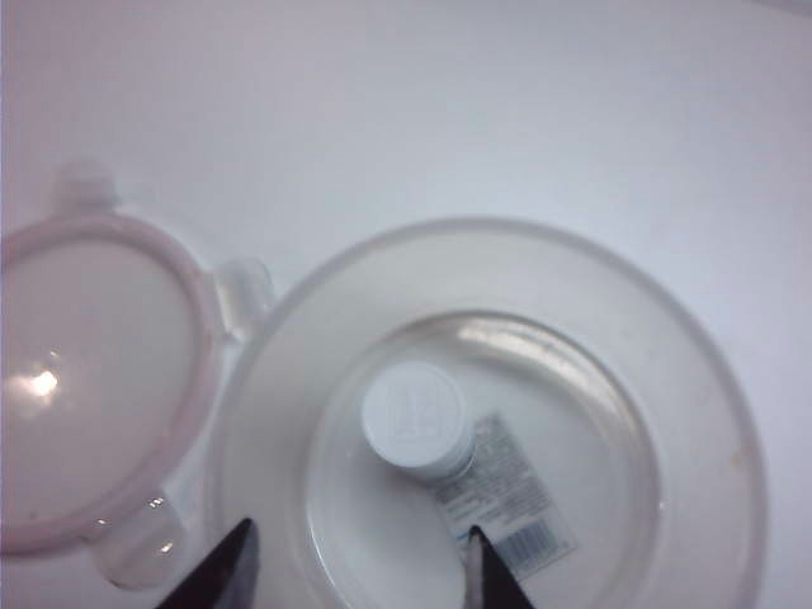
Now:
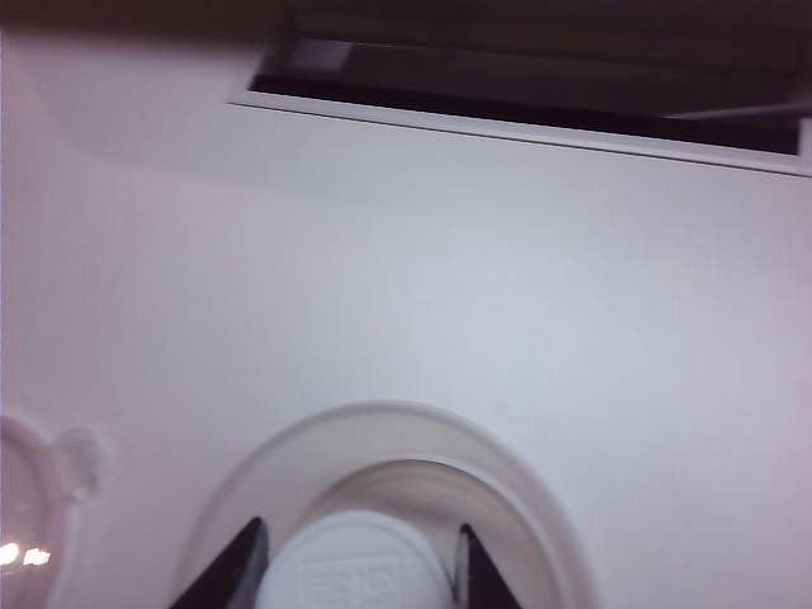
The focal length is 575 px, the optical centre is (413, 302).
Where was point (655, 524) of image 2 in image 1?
out of view
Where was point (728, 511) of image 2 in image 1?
out of view
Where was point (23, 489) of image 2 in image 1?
[174, 315]
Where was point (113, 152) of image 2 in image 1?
out of view
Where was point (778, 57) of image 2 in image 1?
out of view
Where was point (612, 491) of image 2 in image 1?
out of view
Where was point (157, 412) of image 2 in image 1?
[341, 259]
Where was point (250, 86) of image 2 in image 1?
out of view
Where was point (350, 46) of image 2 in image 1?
out of view
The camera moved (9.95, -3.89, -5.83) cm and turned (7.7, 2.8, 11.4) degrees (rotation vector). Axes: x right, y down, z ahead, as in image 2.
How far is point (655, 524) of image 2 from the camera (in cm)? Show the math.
Same point in image 1: out of view, so can't triangulate
Estimated depth ≈ 25.8 cm
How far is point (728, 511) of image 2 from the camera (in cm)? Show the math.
Same point in image 1: out of view, so can't triangulate
Estimated depth ≈ 25.4 cm
